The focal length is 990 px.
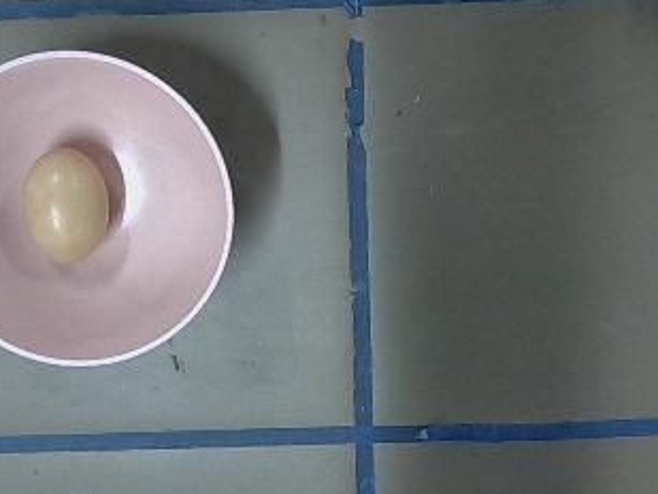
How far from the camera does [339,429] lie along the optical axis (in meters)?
0.547

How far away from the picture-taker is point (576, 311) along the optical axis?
0.532 m

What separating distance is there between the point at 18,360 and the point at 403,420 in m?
0.212

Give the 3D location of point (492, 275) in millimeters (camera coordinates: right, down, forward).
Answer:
(87, 15, 528)

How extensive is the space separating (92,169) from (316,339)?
0.490ft

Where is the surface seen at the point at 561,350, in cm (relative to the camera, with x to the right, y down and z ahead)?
(12.4, 5.5, 53.6)

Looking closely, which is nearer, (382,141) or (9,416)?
(382,141)

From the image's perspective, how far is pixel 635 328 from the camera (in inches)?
20.98

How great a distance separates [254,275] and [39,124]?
0.137 metres

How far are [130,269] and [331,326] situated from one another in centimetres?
11.1

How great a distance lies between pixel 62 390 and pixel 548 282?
0.883ft

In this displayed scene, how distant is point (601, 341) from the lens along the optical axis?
1.755ft

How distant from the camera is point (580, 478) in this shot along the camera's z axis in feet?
1.807

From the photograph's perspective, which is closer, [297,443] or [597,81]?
[597,81]

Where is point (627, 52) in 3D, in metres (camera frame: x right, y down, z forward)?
(0.153, -0.100, 0.503)

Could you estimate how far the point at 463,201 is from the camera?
0.520 meters

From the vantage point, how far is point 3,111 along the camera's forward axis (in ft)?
1.556

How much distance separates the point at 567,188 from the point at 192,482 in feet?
0.849

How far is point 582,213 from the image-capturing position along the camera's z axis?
1.708ft

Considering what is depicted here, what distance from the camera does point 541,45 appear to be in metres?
0.503

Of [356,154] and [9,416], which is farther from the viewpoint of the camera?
[9,416]
